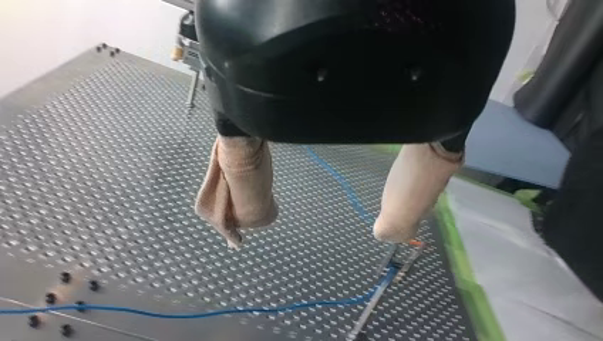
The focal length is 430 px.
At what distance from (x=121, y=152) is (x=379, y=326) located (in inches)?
18.49

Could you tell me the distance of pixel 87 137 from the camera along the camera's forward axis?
0.688m

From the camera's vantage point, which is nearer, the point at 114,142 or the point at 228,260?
the point at 228,260

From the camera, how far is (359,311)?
1.900ft

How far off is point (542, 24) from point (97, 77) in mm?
1458

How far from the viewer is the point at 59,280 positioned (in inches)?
18.19

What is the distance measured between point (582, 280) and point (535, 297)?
0.771ft

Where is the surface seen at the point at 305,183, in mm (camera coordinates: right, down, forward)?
(-3, 0, 806)

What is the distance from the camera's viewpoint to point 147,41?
1.402 meters

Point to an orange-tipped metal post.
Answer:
(400,262)

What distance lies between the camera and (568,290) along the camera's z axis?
83.1 centimetres

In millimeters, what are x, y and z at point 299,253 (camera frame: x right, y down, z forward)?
(-10, 103, 635)

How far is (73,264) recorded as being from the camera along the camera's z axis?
0.485 meters

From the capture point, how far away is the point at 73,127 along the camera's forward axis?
0.695 meters

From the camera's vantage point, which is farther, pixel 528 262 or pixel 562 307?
pixel 528 262

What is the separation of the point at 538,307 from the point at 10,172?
0.834 metres

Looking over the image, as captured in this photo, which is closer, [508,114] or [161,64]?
[161,64]

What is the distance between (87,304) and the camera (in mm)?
448
